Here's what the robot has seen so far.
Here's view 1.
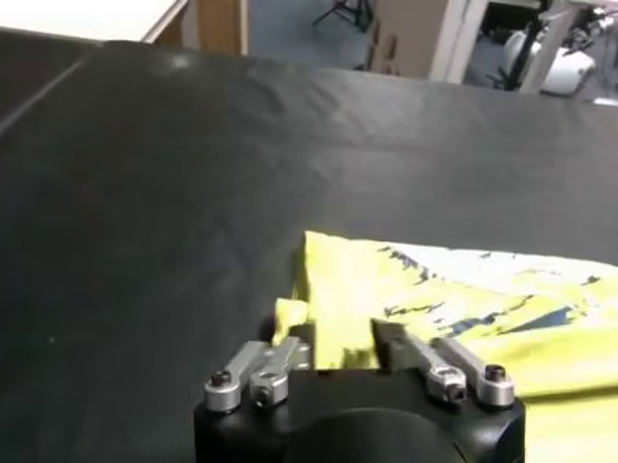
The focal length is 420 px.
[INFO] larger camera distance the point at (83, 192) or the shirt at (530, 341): The point at (83, 192).
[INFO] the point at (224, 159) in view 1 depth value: 40.7 centimetres.
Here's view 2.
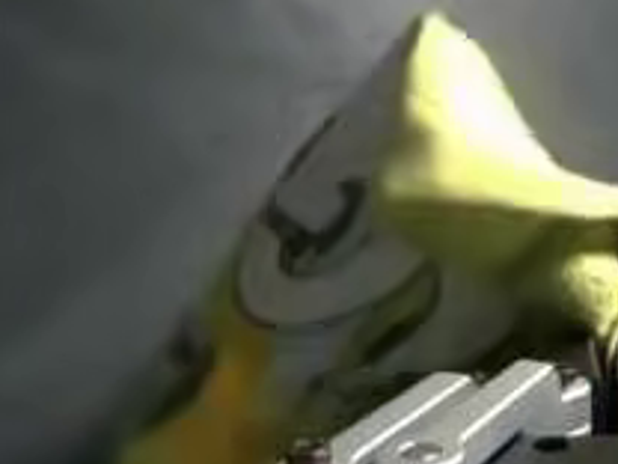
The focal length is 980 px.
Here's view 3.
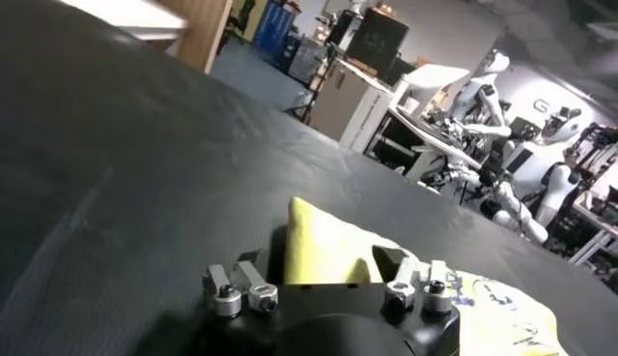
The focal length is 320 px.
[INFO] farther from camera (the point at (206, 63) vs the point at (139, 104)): The point at (206, 63).
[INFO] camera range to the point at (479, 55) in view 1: 312.7 centimetres.
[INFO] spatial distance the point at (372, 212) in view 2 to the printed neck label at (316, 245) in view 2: 1.9 centimetres.
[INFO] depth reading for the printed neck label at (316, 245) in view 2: 26.3 centimetres.
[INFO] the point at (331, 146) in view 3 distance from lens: 55.8 centimetres.
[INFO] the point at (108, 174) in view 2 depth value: 39.3 centimetres.
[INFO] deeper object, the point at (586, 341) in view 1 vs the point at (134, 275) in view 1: The point at (134, 275) in view 1.
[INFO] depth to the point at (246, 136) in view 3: 41.5 centimetres.
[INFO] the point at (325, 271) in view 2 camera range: 26.0 centimetres.
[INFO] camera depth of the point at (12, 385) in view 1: 23.0 centimetres.
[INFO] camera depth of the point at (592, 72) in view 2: 52.8 centimetres.
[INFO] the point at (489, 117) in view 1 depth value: 53.4 centimetres.
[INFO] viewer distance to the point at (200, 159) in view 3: 31.1 centimetres.
